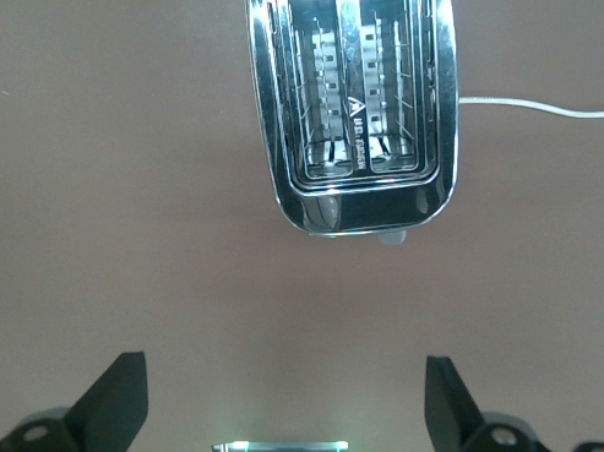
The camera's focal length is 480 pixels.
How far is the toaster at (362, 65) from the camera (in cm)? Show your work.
Real size ≈ 15.1 cm
Edge pixels: (254, 80), (455, 54)
Apparent size = √((455 − 254)² + (80 − 54)²) = 203 px
Depth = focal length × real size ÷ apparent size = 480 × 15.1 ÷ 203 = 35.7 cm
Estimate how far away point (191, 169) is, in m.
0.569
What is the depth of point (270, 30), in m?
0.348
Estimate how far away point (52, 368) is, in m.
0.655
